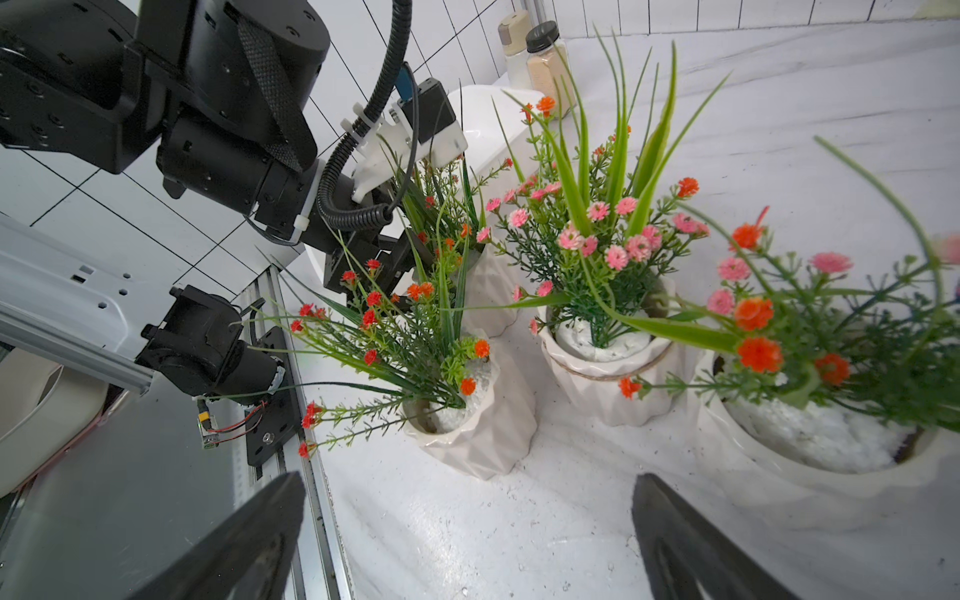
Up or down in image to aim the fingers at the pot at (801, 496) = down
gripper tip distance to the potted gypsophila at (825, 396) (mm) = 128
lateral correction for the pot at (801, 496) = right
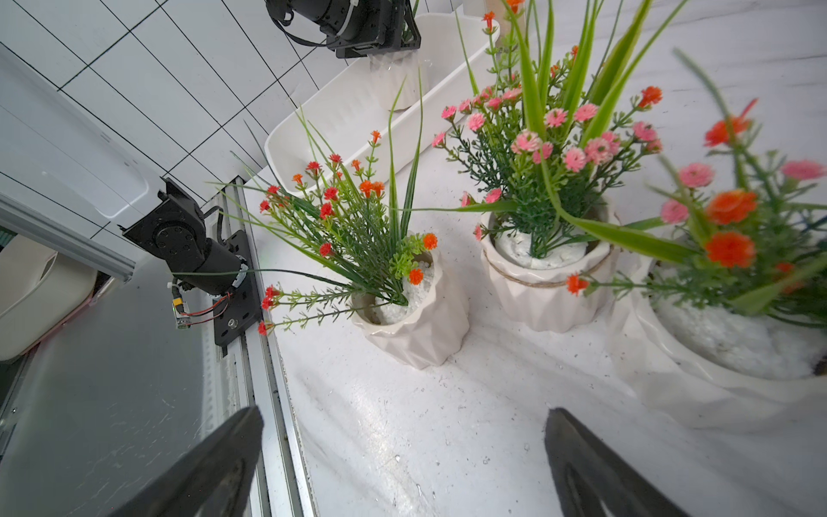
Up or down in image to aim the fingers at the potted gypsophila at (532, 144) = up
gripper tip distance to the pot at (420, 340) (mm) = 119
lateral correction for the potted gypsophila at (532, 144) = right
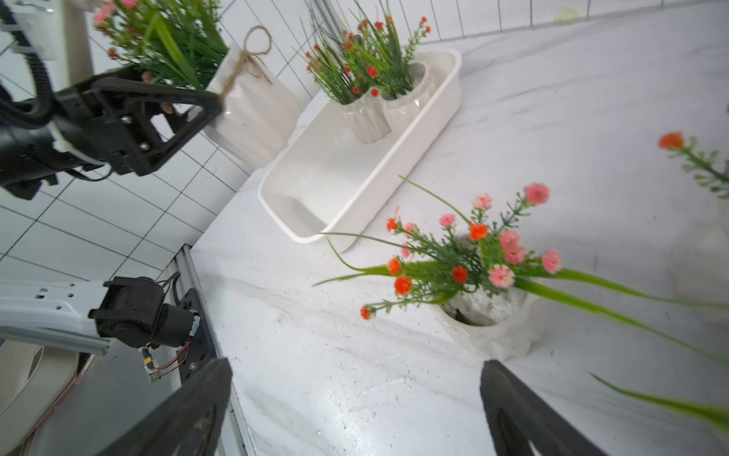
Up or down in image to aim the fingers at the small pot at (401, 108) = up
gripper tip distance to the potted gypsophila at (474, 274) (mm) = 105
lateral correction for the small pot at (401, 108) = right
